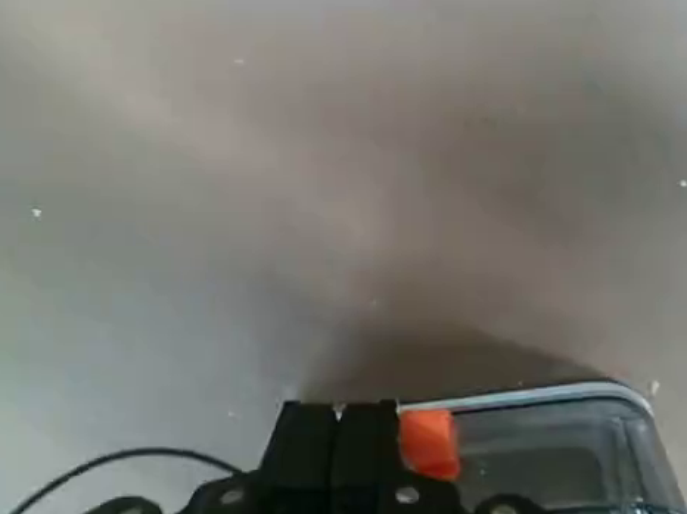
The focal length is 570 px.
<question>Which of the point at column 64, row 448 or the point at column 198, row 61 is the shorter distance from the camera?</question>
<answer>Weighing the point at column 64, row 448 against the point at column 198, row 61 for camera distance, the nearer is the point at column 198, row 61.</answer>
<question>Hey, which is nearer the camera, the point at column 81, row 424 or the point at column 75, row 271?</question>
<answer>Measured from the camera, the closer of the point at column 81, row 424 and the point at column 75, row 271 is the point at column 75, row 271.</answer>
<question>Please report the distance between the lens and the point at column 577, row 125.</question>
<answer>The point at column 577, row 125 has a depth from the camera of 13.7 centimeters.</answer>
<question>distance from camera to the point at column 364, row 377?</question>
<answer>From the look of it, the point at column 364, row 377 is 19.4 centimeters from the camera.</answer>
<question>distance camera the point at column 207, row 419</question>
<answer>The point at column 207, row 419 is at a depth of 22.1 centimeters.</answer>
